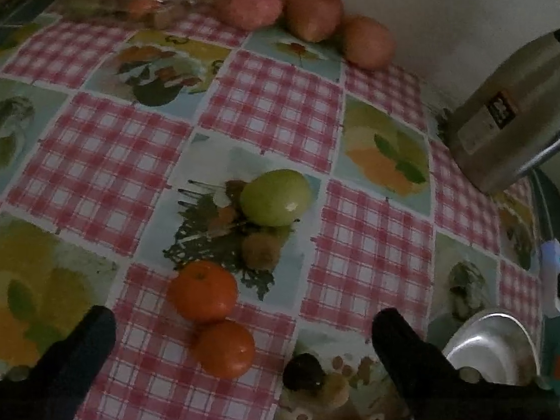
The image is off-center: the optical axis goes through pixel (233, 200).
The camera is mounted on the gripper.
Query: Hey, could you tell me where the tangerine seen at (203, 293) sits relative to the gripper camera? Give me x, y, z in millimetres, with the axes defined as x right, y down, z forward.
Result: -21, 45, 174
